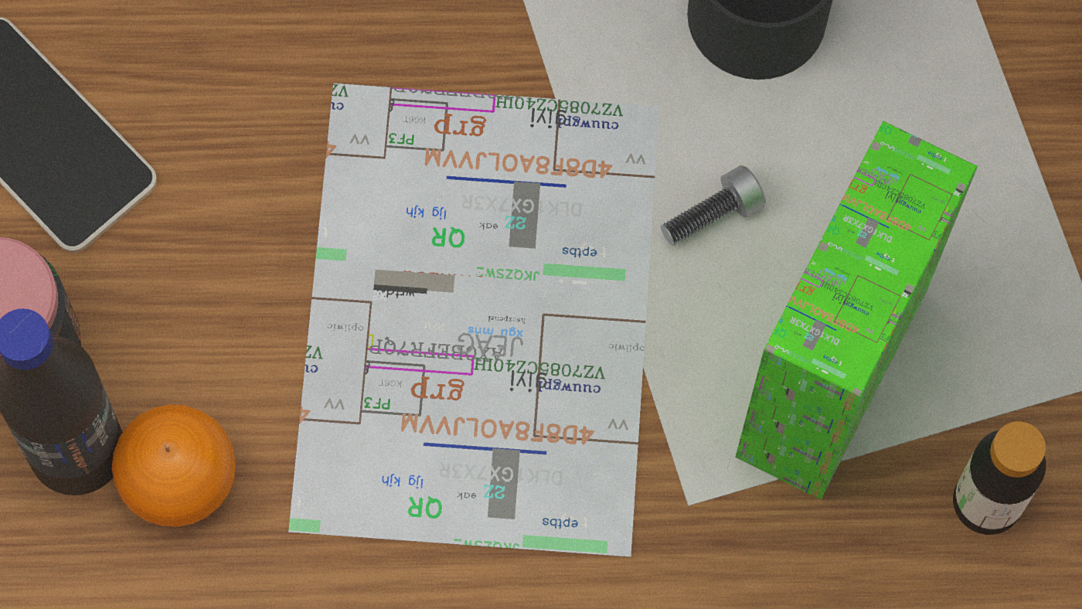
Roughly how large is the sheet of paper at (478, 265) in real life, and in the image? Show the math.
Actual size ≈ 29.6 cm
Edges: (459, 543), (491, 94)
Size in the image = sqrt((491 - 459)^2 + (543 - 94)^2) = 450 px
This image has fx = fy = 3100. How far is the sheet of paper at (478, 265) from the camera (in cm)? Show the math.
Depth = focal length * actual size / size in the image = 3100 * 29.6 / 450 = 203.9 cm
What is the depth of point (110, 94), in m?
1.99
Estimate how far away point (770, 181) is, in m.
1.98
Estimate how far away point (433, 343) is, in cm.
193.8
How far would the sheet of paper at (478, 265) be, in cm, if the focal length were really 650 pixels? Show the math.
Depth = focal length * actual size / size in the image = 650 * 29.6 / 450 = 42.8 cm
